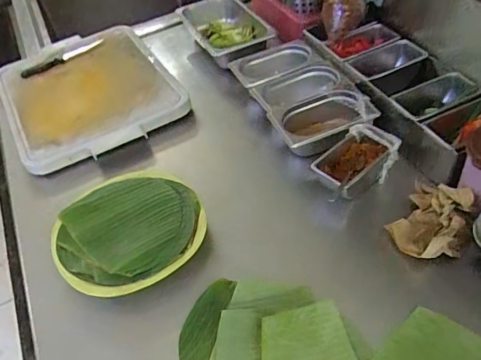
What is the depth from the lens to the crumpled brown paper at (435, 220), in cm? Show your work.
Opposite edges: (384, 227), (469, 227)
True size across the line of sight ≈ 12.3 cm
Size in the image = 469 - 384 = 85 px
Focal length ≈ 420 px
Depth = focal length × true size / size in the image = 420 × 12.3 / 85 = 60.8 cm
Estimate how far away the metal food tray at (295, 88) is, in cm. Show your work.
Opposite edges: (260, 105), (339, 74)
True size across the line of sight ≈ 16.4 cm
Size in the image = √((339 - 260)² + (105 - 74)²) = 85 px
Depth = focal length × true size / size in the image = 420 × 16.4 / 85 = 81.0 cm
